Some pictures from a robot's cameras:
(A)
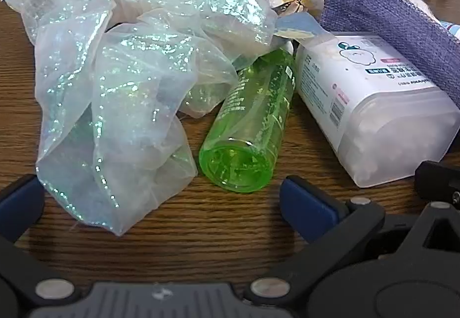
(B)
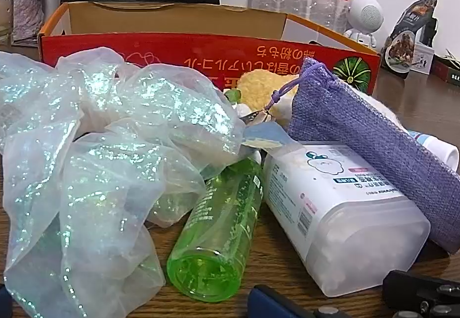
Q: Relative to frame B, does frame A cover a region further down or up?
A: Down.
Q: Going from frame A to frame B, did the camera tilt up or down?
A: Up.
